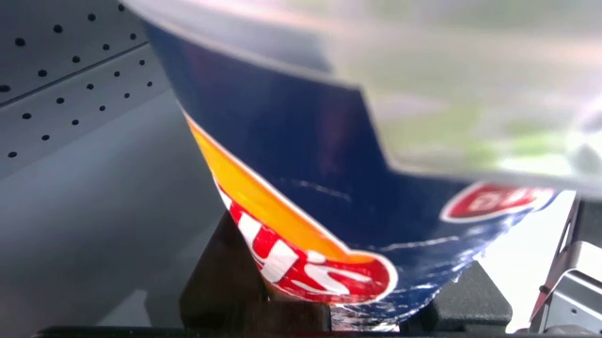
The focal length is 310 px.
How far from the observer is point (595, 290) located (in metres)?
0.374

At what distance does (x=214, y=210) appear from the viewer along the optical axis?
244 millimetres
